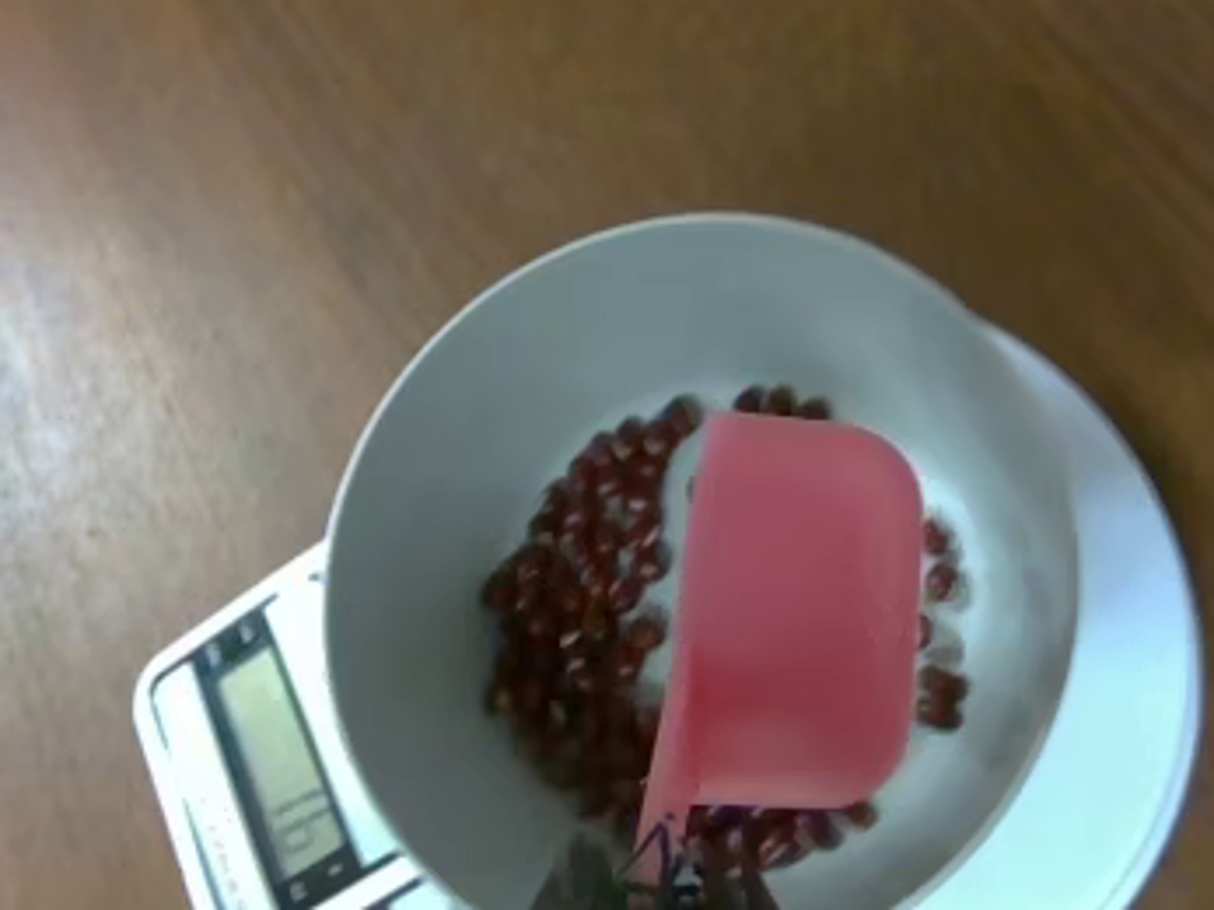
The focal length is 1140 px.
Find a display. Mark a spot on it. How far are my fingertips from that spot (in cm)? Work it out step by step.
Where the fingertips would meet: pixel (673, 906), depth: about 9.5 cm
Display: pixel (302, 824), depth: about 25.1 cm
Forward = object depth - fingertip depth = 25.1 - 9.5 = 15.6 cm
Right of the fingertips: about -8.2 cm
Down from the fingertips: about 3.9 cm
Total distance = sqrt(forward^2 + right^2 + down^2) = sqrt(15.6^2 + (-8.2)^2 + 3.9^2) = 18.1 cm
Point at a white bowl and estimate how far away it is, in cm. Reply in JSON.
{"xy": [697, 302], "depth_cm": 20.7}
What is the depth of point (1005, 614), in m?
0.19
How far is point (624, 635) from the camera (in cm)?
21.7
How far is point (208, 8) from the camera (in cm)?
35.4
